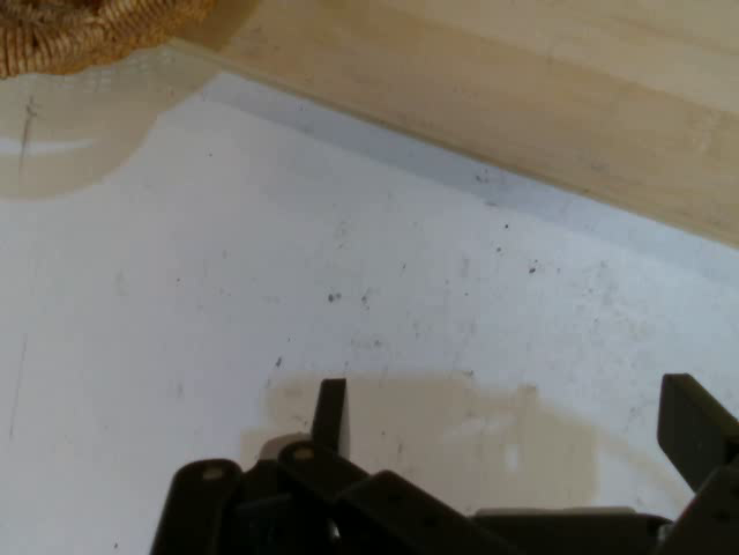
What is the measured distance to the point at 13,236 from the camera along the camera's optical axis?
13.32 inches

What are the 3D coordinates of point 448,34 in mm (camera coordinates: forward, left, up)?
(295, -33, 102)

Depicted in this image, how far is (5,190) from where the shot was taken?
341 millimetres

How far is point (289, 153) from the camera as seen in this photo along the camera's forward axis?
31.4 cm

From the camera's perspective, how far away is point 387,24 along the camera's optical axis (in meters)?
0.300

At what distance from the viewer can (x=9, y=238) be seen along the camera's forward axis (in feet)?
1.111

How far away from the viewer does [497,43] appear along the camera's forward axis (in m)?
0.291

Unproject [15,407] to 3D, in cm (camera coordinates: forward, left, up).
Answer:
(33.3, 16.8, -6.2)

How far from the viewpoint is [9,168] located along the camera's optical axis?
341 mm

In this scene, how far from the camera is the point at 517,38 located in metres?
0.290

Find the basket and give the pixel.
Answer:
[80, 29]
